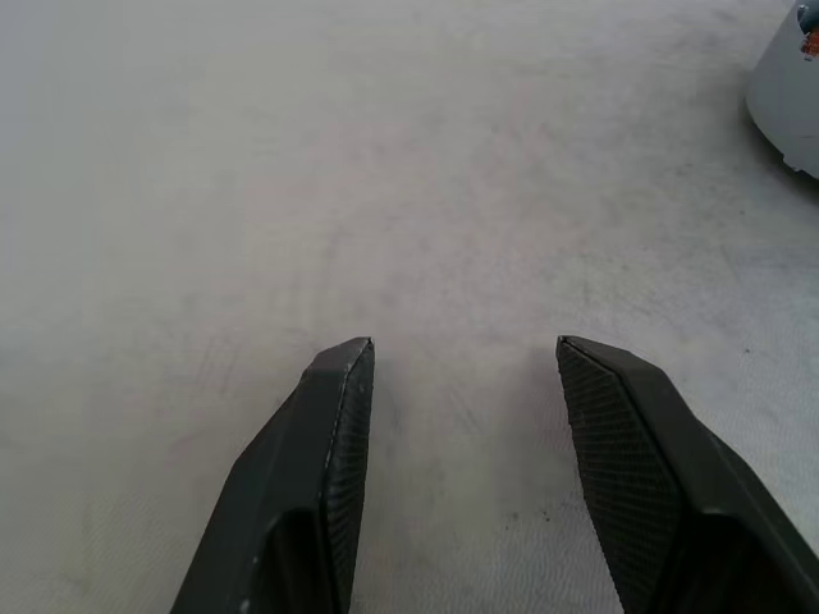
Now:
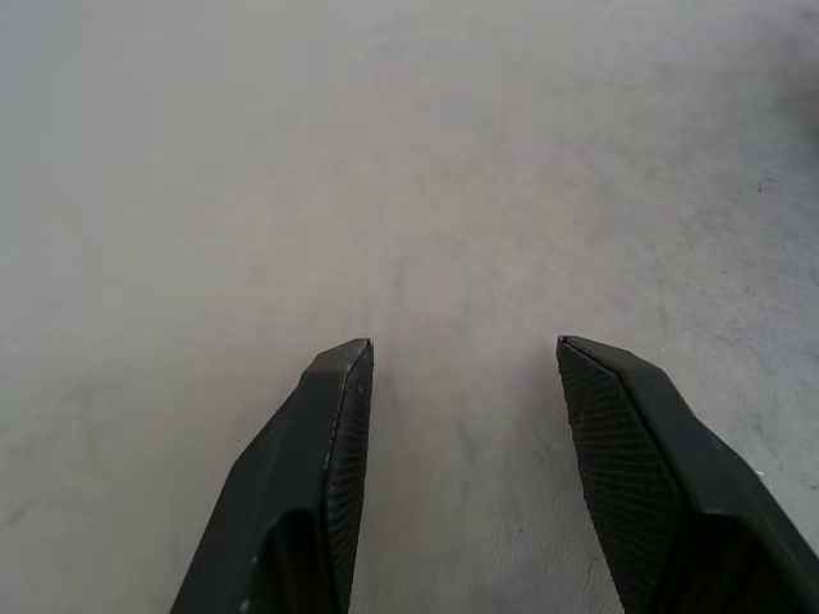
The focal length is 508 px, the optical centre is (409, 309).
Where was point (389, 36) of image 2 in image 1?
[334, 26]
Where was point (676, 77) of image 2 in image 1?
[607, 70]
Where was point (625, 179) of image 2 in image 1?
[557, 164]
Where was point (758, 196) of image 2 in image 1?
[678, 180]
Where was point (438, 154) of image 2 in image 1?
[379, 139]
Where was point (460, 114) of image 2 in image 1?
[401, 102]
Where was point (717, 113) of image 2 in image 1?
[643, 104]
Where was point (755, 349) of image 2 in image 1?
[671, 318]
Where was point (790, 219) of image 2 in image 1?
[705, 201]
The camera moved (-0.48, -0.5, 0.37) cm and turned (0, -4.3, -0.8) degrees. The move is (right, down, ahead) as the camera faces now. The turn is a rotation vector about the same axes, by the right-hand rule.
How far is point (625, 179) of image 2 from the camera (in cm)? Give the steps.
Match in image 1: (557, 164)
Lens distortion: small
Without the rotation = (557, 164) rotated by (0, 4.3, 0.8) degrees = (601, 163)
Parallax in x = 601 - 625 = -24 px
Pixels from centre = 601 - 409 = 192 px
Depth = (focal length * move right - pixels from centre * move ahead) / parallax = (508 * (-0.48) - 192 * 0.37) / (-24) = (-243.84 - 71.04) / (-24) = -314.88 / (-24) = 13.1 cm
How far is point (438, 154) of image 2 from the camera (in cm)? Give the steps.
Match in image 1: (379, 139)
Lens distortion: small
Without the rotation = (379, 139) rotated by (0, 4.3, 0.8) degrees = (420, 139)
Parallax in x = 420 - 438 = -18 px
Pixels from centre = 420 - 409 = 11 px
Depth = (focal length * move right - pixels from centre * move ahead) / parallax = (508 * (-0.48) - 11 * 0.37) / (-18) = (-243.84 - 4.07) / (-18) = -247.91 / (-18) = 13.8 cm
